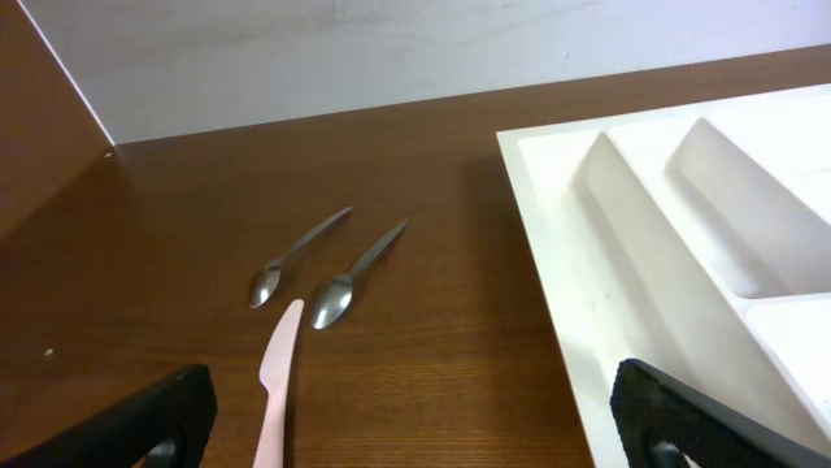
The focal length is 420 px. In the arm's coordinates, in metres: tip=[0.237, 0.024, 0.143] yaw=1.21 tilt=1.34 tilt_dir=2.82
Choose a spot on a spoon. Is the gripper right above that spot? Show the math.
Spoon: at (333, 303)
Where the gripper would land: below the picture
Gap right in the picture ≈ -0.088 m
Gap up in the picture ≈ 0.163 m
Picture right, in the arm's axes = (cos(yaw), sin(yaw)) = (cos(1.21), sin(1.21)) = (0.353, 0.936)
Picture up, in the arm's axes = (-sin(yaw), cos(yaw)) = (-0.936, 0.353)
Move = gap right * picture right + gap up * picture up = -0.088 * (0.353, 0.936) + 0.163 * (-0.936, 0.353) = (-0.184, -0.025) m
New position = tip + move = (0.237, 0.024) + (-0.184, -0.025) = (0.053, -0.001) m
Length of the move = sqrt((-0.184)^2 + (-0.025)^2) = 0.186 m
Lined up (within 0.02 m)? 0.186 >= 0.02, so no
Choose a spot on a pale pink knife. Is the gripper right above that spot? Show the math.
Pale pink knife: at (275, 368)
Where the gripper would land: below the picture
Gap right in the picture ≈ -0.122 m
Gap up in the picture ≈ 0.112 m
Picture right, in the arm's axes = (cos(yaw), sin(yaw)) = (cos(1.21), sin(1.21)) = (0.353, 0.936)
Picture up, in the arm's axes = (-sin(yaw), cos(yaw)) = (-0.936, 0.353)
Move = gap right * picture right + gap up * picture up = -0.122 * (0.353, 0.936) + 0.112 * (-0.936, 0.353) = (-0.148, -0.075) m
New position = tip + move = (0.237, 0.024) + (-0.148, -0.075) = (0.089, -0.051) m
Length of the move = sqrt((-0.148)^2 + (-0.075)^2) = 0.166 m
Lined up (within 0.02 m)? 0.166 >= 0.02, so no
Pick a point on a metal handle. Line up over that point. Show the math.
Metal handle: at (382, 245)
Where the gripper would land: below the picture
Gap right in the picture ≈ -0.056 m
Gap up in the picture ≈ 0.230 m
Picture right, in the arm's axes = (cos(yaw), sin(yaw)) = (cos(1.21), sin(1.21)) = (0.353, 0.936)
Picture up, in the arm's axes = (-sin(yaw), cos(yaw)) = (-0.936, 0.353)
Move = gap right * picture right + gap up * picture up = -0.056 * (0.353, 0.936) + 0.230 * (-0.936, 0.353) = (-0.235, 0.029) m
New position = tip + move = (0.237, 0.024) + (-0.235, 0.029) = (0.002, 0.053) m
Length of the move = sqrt((-0.235)^2 + 0.029^2) = 0.237 m
Lined up before the move (within 0.02 m)? 0.237 >= 0.02, so no
